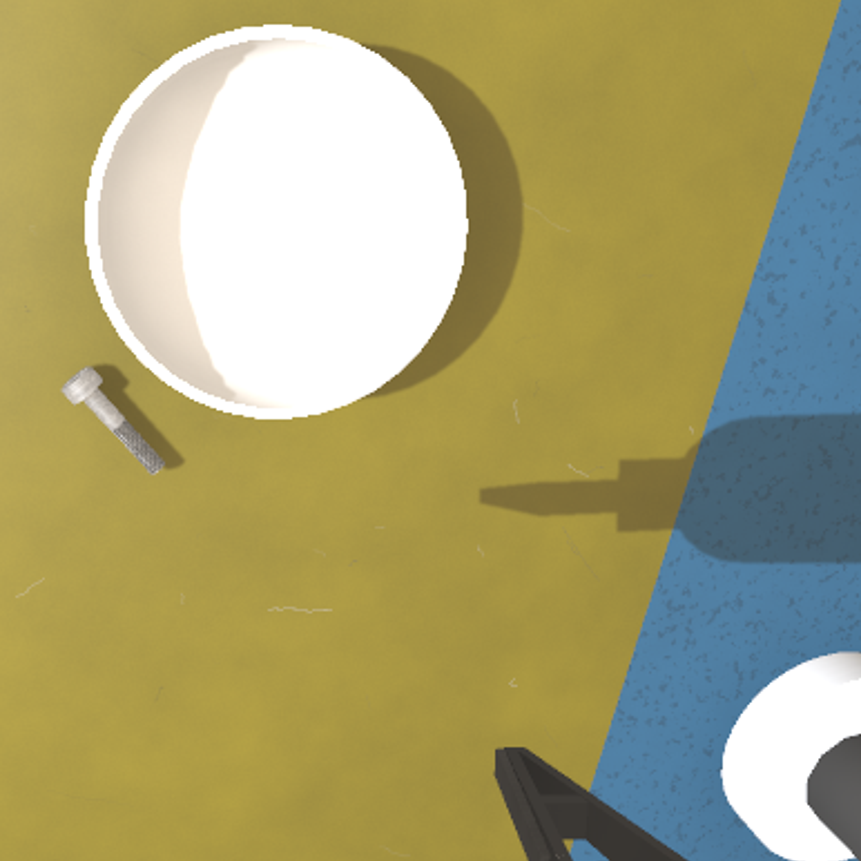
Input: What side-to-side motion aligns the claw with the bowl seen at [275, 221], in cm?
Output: 0.7 cm right
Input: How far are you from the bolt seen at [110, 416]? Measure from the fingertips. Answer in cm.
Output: 14.7 cm
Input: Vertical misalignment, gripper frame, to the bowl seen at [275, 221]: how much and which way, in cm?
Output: 8.7 cm up
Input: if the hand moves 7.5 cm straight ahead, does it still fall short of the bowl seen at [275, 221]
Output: yes
